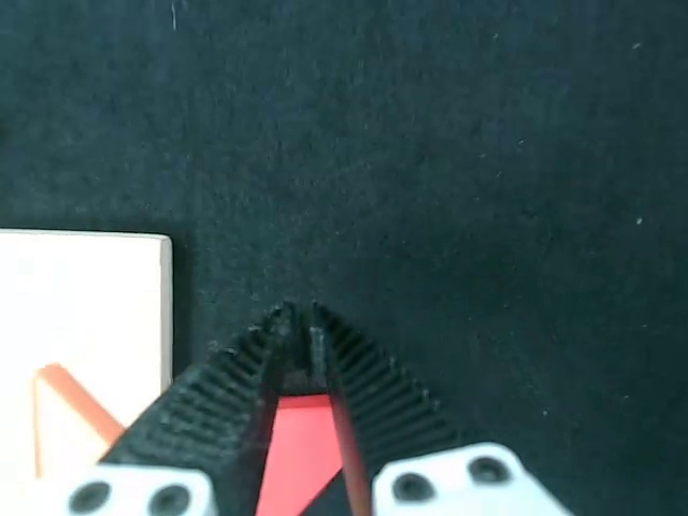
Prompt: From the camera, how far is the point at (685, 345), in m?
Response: 0.146 meters

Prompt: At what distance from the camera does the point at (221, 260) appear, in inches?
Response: 5.8 inches

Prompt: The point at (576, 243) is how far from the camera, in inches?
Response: 5.7 inches

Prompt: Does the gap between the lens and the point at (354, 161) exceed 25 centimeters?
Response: No

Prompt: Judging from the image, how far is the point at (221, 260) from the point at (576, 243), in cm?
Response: 10.5 centimeters

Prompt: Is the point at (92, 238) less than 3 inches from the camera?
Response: No

